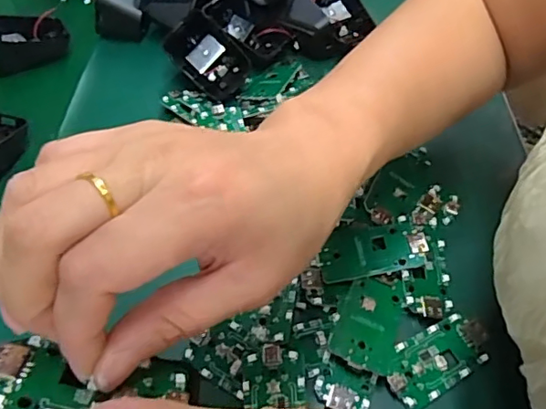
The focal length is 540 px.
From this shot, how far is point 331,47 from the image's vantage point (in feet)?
1.485

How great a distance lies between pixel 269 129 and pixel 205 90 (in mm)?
226

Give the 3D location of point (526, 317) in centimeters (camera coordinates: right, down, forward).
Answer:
(9.4, 4.2, 20.6)

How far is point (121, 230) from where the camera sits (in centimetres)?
15.2

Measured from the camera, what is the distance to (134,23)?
460mm

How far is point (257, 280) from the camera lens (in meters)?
0.181

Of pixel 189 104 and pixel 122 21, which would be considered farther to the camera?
pixel 122 21

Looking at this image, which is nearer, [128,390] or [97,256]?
[97,256]

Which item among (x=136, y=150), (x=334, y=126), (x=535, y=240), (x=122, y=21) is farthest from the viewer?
(x=122, y=21)

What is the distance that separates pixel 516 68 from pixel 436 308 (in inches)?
5.68

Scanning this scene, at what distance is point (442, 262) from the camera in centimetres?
32.8

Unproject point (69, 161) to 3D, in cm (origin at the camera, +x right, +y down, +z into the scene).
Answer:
(-6.3, -1.4, 16.7)

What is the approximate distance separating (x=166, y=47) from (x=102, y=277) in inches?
12.21

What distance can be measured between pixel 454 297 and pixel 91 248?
231 millimetres

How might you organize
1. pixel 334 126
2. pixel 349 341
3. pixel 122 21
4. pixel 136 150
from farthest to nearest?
pixel 122 21 → pixel 349 341 → pixel 334 126 → pixel 136 150

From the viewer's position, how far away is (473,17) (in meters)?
0.274

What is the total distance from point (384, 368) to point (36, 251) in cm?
19.8

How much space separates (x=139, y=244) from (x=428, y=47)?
0.184 meters

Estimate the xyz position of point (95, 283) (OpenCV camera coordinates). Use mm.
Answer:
(-48, 21, 148)

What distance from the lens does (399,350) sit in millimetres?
295

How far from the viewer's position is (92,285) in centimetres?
14.8

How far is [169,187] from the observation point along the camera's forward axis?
15.6 centimetres

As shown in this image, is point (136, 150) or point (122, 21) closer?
point (136, 150)
